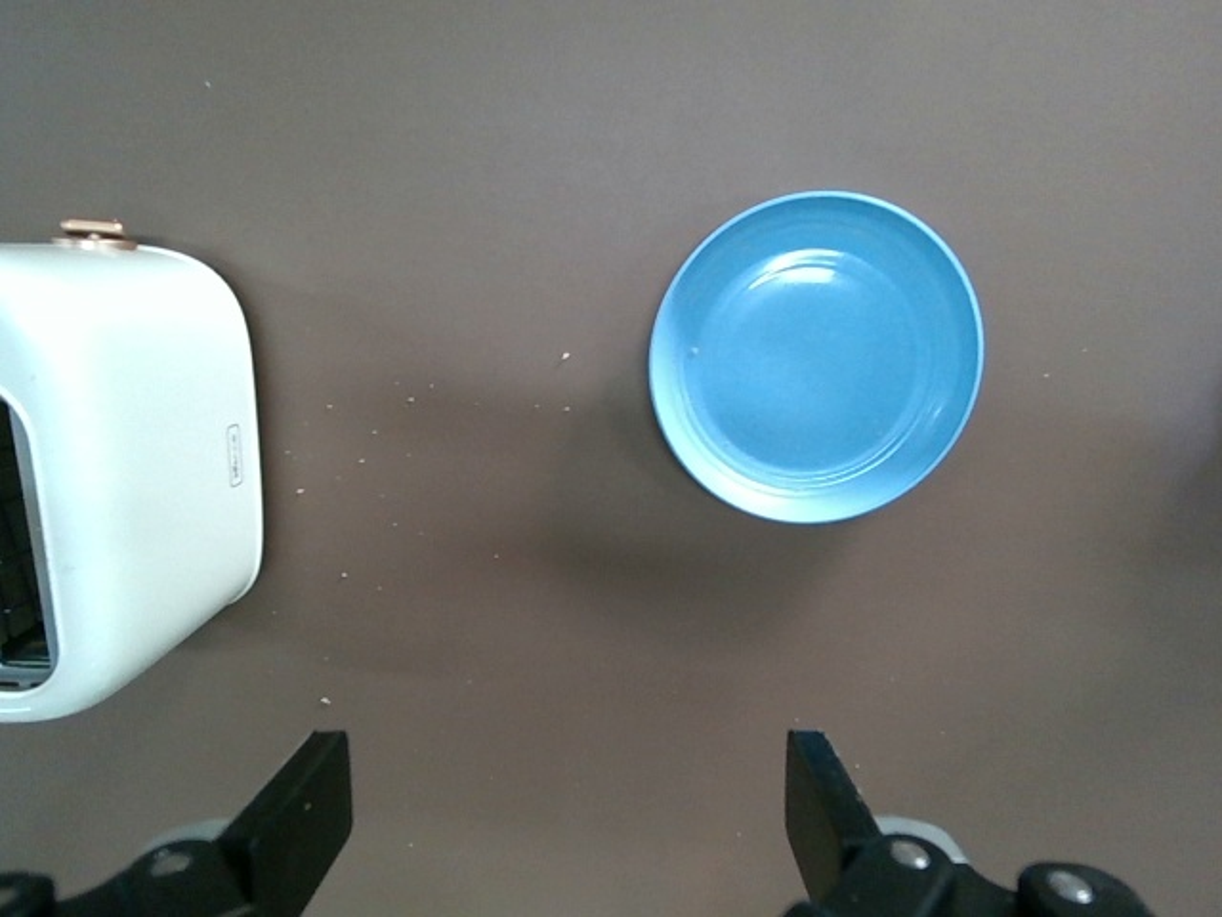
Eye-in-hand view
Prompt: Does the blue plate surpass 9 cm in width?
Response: Yes

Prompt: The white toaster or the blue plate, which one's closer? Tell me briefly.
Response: The white toaster is closest.

